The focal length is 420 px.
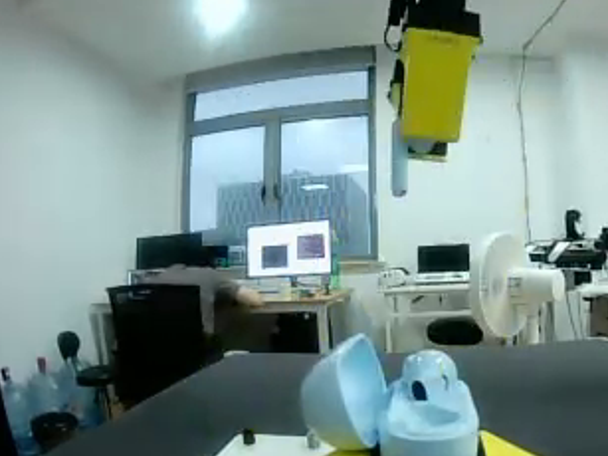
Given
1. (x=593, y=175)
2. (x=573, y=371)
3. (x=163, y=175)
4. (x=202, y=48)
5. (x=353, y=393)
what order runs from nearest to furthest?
(x=353, y=393)
(x=573, y=371)
(x=593, y=175)
(x=202, y=48)
(x=163, y=175)

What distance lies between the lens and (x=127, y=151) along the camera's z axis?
115.66 inches

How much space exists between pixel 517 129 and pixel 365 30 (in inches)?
50.53

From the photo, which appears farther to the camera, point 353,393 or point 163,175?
point 163,175

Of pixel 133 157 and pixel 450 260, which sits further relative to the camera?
pixel 133 157

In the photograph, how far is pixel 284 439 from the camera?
335 millimetres

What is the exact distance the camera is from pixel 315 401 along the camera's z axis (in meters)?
0.104

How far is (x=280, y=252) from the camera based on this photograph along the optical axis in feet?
8.509

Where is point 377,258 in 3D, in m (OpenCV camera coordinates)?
(0.498, 0.209, 2.806)

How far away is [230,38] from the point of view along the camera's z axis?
276.2 cm

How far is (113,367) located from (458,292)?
5.875ft

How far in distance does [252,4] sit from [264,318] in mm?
1900

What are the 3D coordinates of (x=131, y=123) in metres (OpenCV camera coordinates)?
(-1.370, -0.806, 2.974)

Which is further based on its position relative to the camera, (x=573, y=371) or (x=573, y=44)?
(x=573, y=44)

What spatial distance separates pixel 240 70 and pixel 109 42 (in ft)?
3.663

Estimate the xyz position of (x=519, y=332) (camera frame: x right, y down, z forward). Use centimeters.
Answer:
(65.0, 31.5, 111.8)

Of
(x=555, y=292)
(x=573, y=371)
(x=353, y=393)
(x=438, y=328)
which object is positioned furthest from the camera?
(x=438, y=328)

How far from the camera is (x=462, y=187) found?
8.721ft

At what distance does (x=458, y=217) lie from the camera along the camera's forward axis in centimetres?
264.7

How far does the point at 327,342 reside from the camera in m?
2.197

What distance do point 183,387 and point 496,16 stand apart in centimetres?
268.9

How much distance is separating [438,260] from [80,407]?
7.299ft

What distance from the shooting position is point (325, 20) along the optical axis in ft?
8.444
